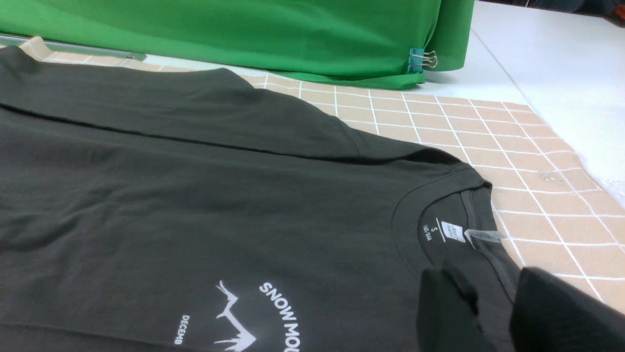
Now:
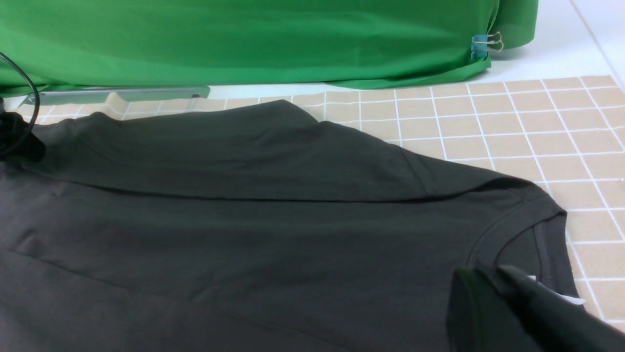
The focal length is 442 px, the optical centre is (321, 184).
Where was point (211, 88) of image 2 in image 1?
[148, 55]
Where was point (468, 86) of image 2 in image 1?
[402, 94]
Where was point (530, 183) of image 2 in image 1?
[458, 160]
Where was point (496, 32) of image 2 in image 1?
[432, 50]
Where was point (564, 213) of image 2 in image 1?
[489, 186]
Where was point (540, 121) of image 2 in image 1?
[467, 124]
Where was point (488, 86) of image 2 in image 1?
[420, 96]
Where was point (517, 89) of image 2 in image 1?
[447, 102]
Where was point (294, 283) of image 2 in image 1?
[206, 208]
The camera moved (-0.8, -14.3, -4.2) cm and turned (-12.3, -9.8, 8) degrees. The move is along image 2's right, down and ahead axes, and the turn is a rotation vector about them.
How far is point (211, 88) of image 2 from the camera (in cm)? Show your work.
Match in image 1: (148, 55)
Lens distortion: small
Corrected for the turn = (148, 55) rotated by (12.3, 9.8, -8) degrees = (197, -24)
Disparity in y = -24 - 88 = -112 px
Pixels from centre = -24 - 184 = -208 px
Depth = (focal length × move down - pixels from centre × move ahead) / disparity = (442 × (-14.3) - (-208) × (-4.2)) / (-112) = (-6320.6 - 873.6) / (-112) = -7194.2 / (-112) = 64.2 cm
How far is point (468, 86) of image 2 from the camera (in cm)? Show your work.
Match in image 1: (402, 94)
Lens distortion: small
Corrected for the turn = (402, 94) rotated by (12.3, 9.8, -8) degrees = (471, -36)
Disparity in y = -36 - 86 = -122 px
Pixels from centre = -36 - 184 = -220 px
Depth = (focal length × move down - pixels from centre × move ahead) / disparity = (442 × (-14.3) - (-220) × (-4.2)) / (-122) = (-6320.6 - 924) / (-122) = -7244.6 / (-122) = 59.4 cm
